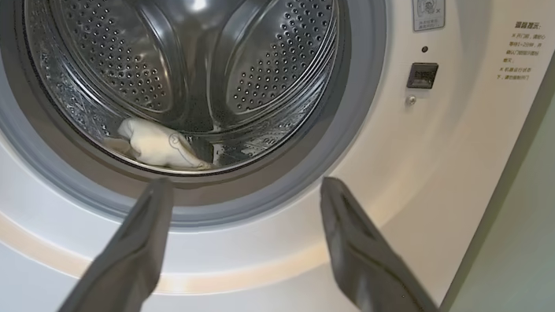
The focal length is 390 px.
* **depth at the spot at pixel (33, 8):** 0.29 m
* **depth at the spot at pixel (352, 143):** 0.35 m
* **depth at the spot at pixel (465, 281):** 0.45 m
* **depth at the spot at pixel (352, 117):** 0.34 m
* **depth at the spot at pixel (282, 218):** 0.40 m
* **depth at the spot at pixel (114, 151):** 0.40 m
